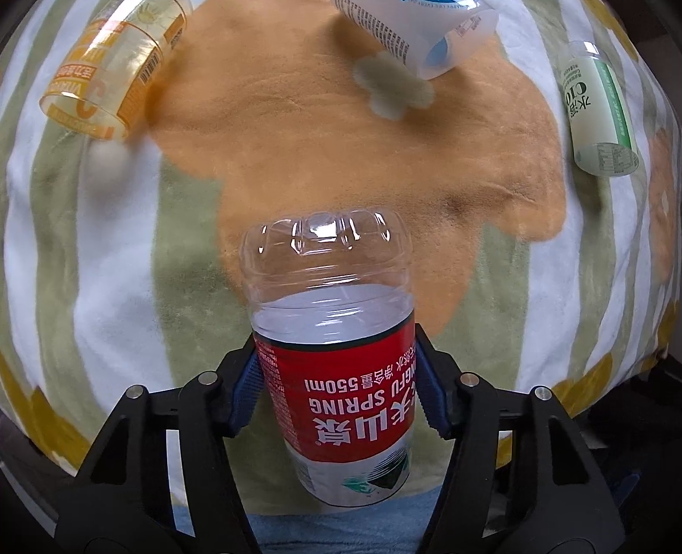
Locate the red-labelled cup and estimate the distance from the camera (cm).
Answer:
[340,385], 7.7 cm

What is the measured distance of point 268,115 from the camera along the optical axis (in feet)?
0.35

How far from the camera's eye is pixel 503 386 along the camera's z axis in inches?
5.65

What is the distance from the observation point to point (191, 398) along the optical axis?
6.5 cm

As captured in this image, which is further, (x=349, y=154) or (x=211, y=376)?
(x=349, y=154)

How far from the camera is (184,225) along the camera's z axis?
0.350 feet

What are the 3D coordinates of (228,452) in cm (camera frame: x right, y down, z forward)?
(-6.8, 10.8, 12.6)

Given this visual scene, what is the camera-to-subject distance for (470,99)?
0.12 m

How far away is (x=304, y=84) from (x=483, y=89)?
10.8 centimetres

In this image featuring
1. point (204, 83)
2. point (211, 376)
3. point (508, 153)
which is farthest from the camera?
point (508, 153)

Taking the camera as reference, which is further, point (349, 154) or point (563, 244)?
point (563, 244)

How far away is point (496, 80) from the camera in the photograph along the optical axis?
115 millimetres

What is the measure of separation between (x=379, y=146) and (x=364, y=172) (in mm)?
16

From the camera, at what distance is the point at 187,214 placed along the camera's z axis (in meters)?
0.11

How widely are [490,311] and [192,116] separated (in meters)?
0.19

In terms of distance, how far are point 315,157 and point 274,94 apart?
0.04 metres

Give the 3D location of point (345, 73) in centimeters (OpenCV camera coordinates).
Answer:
(0.3, -10.6, 10.9)

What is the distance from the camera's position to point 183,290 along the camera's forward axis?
0.365 feet
